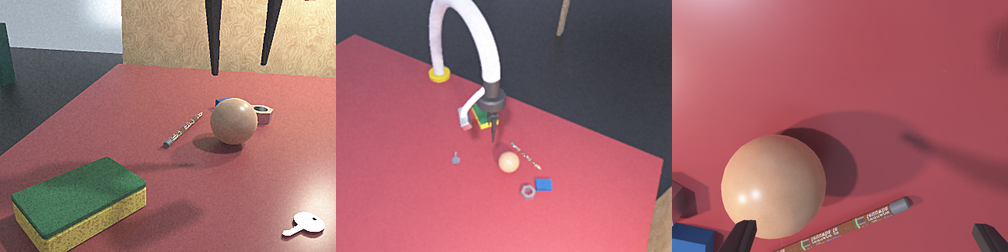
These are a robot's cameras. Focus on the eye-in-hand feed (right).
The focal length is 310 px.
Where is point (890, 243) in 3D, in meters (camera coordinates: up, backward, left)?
(-0.100, -0.260, -0.043)

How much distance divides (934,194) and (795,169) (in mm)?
121

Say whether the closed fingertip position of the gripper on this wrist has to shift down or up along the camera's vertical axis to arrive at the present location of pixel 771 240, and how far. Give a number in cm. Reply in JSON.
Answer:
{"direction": "down", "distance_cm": 6.7}

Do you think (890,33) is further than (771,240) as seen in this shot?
No

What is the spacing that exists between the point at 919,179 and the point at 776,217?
11.5 centimetres

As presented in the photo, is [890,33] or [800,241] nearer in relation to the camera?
[890,33]

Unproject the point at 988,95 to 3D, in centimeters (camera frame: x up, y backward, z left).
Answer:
(2.0, -20.6, -10.0)

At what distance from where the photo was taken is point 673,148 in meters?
0.233

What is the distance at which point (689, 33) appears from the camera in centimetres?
19.8

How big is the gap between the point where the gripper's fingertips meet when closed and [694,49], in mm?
170

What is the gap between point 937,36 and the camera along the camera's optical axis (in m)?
0.192

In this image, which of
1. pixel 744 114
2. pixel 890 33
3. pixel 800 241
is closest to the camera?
pixel 890 33

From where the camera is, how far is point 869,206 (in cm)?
24.6

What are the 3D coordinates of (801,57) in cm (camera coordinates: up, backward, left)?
(4.5, -20.1, 2.5)

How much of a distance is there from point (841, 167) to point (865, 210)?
0.144 ft

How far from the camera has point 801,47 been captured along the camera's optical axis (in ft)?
0.652

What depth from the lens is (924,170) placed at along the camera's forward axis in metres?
0.231

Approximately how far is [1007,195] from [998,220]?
0.079 ft

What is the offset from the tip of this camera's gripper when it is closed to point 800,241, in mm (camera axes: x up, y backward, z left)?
(-66, -161, 41)

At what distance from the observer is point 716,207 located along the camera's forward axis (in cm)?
25.3

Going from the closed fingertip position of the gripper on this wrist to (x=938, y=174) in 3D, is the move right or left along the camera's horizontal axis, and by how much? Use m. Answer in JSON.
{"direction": "right", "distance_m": 0.066}

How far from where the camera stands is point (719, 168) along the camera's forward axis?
0.238 metres

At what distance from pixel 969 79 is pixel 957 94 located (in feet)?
0.040

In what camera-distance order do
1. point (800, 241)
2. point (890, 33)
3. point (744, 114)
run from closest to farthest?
point (890, 33), point (744, 114), point (800, 241)

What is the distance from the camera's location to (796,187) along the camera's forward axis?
0.174m

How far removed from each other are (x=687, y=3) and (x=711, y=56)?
1.34 inches
